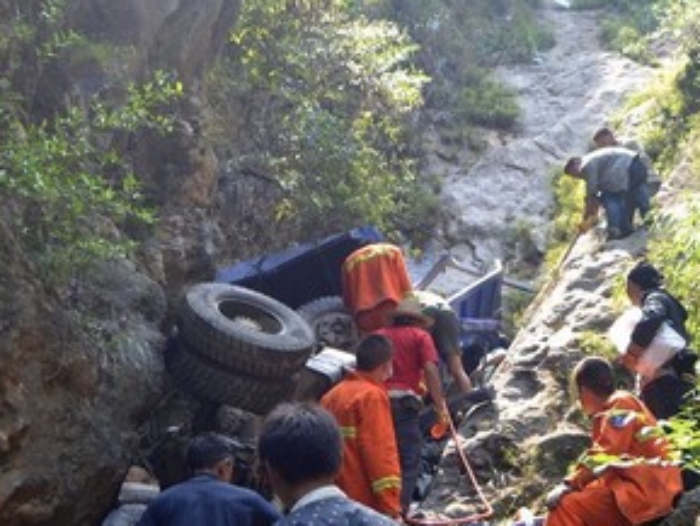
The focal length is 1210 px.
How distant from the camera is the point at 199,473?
18.0 ft

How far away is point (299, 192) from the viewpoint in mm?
12022

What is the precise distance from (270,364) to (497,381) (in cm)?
179

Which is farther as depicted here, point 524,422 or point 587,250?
point 587,250

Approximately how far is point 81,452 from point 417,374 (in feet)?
7.35

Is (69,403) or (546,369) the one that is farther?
(546,369)

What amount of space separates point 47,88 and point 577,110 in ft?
40.6

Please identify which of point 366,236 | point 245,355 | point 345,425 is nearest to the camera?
point 345,425

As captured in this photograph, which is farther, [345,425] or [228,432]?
[228,432]

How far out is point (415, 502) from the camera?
7368 millimetres

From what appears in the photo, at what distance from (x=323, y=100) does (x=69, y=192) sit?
730 centimetres

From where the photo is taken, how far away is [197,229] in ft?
32.2

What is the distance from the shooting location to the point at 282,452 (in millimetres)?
3455

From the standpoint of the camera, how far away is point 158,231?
9.24 m

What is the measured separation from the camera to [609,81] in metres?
20.2

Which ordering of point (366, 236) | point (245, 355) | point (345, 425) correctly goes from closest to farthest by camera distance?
point (345, 425)
point (245, 355)
point (366, 236)

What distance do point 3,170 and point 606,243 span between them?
5.66m

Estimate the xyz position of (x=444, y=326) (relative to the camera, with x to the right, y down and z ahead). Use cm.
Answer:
(67, 44, 858)

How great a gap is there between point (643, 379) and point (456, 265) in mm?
6873

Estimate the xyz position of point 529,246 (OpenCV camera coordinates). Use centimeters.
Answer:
(217, -20, 1459)

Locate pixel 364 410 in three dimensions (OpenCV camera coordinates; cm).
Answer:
(8, 72, 603)

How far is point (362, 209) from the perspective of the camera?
483 inches

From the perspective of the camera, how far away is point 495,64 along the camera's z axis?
21713 mm
